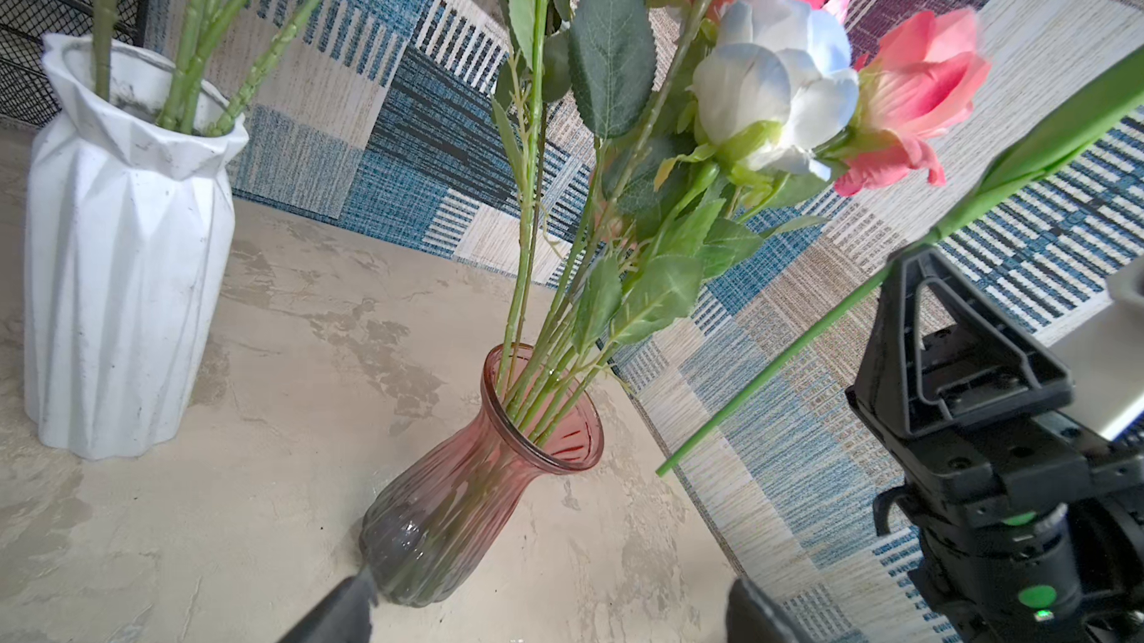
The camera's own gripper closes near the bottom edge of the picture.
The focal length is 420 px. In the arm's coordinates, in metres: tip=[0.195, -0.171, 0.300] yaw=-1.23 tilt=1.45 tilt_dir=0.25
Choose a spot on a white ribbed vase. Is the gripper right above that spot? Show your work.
White ribbed vase: at (128, 191)
Spot straight below the gripper: below the picture
Offset right in the picture: about -0.180 m
Offset up in the picture: about 0.154 m
Picture right, in the arm's axes = (cos(yaw), sin(yaw)) = (cos(-1.23), sin(-1.23)) = (0.334, -0.942)
Picture up, in the arm's axes = (-sin(yaw), cos(yaw)) = (0.942, 0.334)
Move = offset right * picture right + offset up * picture up = -0.180 * (0.334, -0.942) + 0.154 * (0.942, 0.334) = (0.085, 0.221) m
Goal = tip + move = (0.195, -0.171) + (0.085, 0.221) = (0.280, 0.050) m
Length of the move = sqrt(0.085^2 + 0.221^2) = 0.237 m
Lined up (within 0.02 m)? 0.237 >= 0.02, so no
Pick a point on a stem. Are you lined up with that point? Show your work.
Stem: at (103, 71)
Spot straight below the gripper: below the picture
Offset right in the picture: about -0.205 m
Offset up in the picture: about 0.169 m
Picture right, in the arm's axes = (cos(yaw), sin(yaw)) = (cos(-1.23), sin(-1.23)) = (0.334, -0.942)
Picture up, in the arm's axes = (-sin(yaw), cos(yaw)) = (0.942, 0.334)
Move = offset right * picture right + offset up * picture up = -0.205 * (0.334, -0.942) + 0.169 * (0.942, 0.334) = (0.091, 0.250) m
Goal = tip + move = (0.195, -0.171) + (0.091, 0.250) = (0.286, 0.079) m
Length of the move = sqrt(0.091^2 + 0.250^2) = 0.266 m
Lined up (within 0.02 m)? 0.266 >= 0.02, so no
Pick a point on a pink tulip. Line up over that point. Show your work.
Pink tulip: at (926, 74)
Spot straight below the gripper: below the picture
Offset right in the picture: about 0.107 m
Offset up in the picture: about 0.205 m
Picture right, in the arm's axes = (cos(yaw), sin(yaw)) = (cos(-1.23), sin(-1.23)) = (0.334, -0.942)
Picture up, in the arm's axes = (-sin(yaw), cos(yaw)) = (0.942, 0.334)
Move = offset right * picture right + offset up * picture up = 0.107 * (0.334, -0.942) + 0.205 * (0.942, 0.334) = (0.229, -0.032) m
Goal = tip + move = (0.195, -0.171) + (0.229, -0.032) = (0.424, -0.203) m
Length of the move = sqrt(0.229^2 + (-0.032)^2) = 0.231 m
Lined up to begin with (within 0.02 m)? 0.231 >= 0.02, so no
